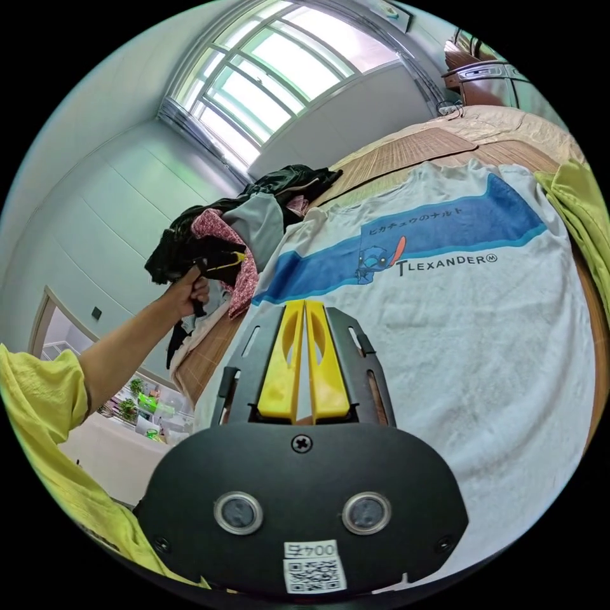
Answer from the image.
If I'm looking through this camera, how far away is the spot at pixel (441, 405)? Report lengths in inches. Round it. About 4 in.
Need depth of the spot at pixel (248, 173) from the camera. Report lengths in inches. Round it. Approximately 80 in.
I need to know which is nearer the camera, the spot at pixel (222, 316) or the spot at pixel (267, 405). Looks like the spot at pixel (267, 405).
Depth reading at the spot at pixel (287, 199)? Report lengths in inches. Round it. Looks like 28 in.
